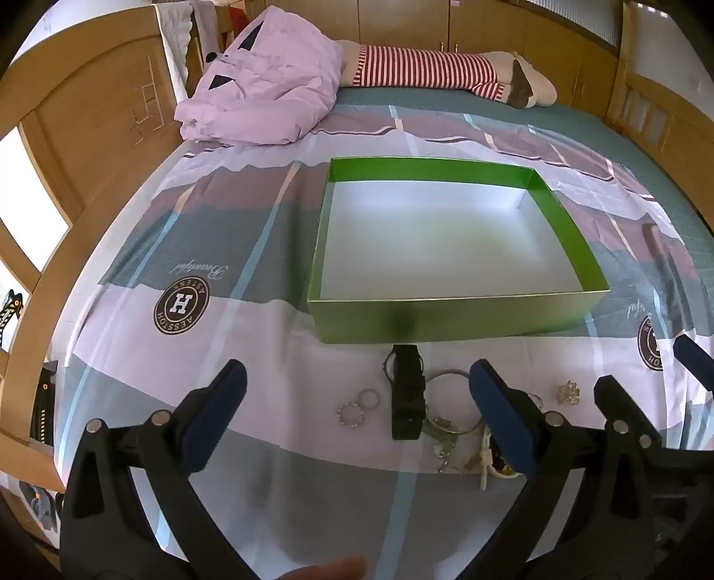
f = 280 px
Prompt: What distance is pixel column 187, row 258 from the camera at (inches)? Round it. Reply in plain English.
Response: From the viewpoint of this photo, pixel column 187, row 258 is 13 in away.

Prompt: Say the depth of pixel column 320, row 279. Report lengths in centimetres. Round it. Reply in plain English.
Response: Relative to the camera, pixel column 320, row 279 sits at a depth of 24 cm.

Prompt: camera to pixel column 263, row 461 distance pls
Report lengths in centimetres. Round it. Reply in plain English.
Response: Along the camera's viewing axis, pixel column 263, row 461 is 18 cm out.

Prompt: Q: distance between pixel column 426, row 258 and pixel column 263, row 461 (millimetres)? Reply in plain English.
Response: In the real scene, pixel column 426, row 258 and pixel column 263, row 461 are separated by 260 mm, point to point.

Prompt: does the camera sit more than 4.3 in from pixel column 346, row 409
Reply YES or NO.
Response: YES

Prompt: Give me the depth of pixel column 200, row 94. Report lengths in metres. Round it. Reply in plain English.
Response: Pixel column 200, row 94 sits 0.44 m from the camera.

